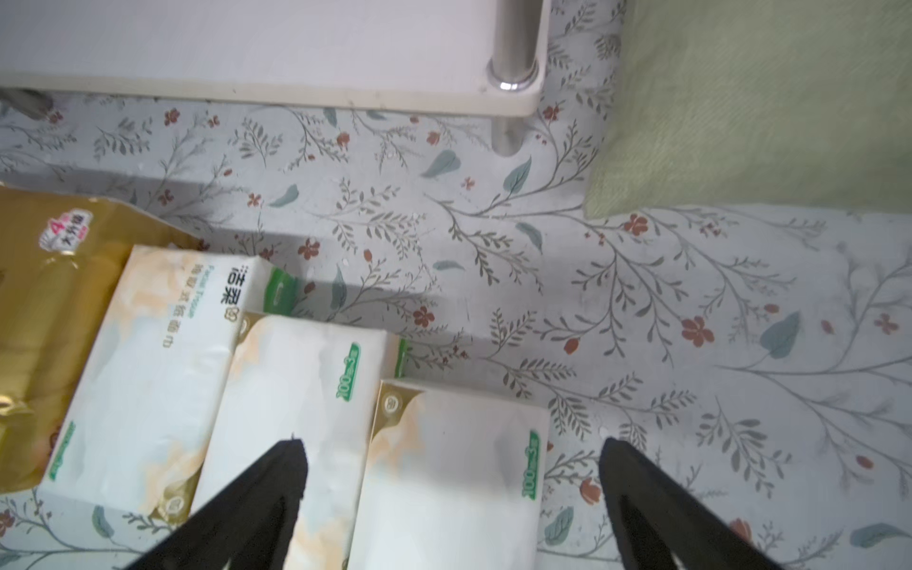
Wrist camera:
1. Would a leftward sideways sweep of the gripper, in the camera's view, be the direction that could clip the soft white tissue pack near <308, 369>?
Yes.
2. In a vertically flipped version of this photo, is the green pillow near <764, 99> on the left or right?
Right.
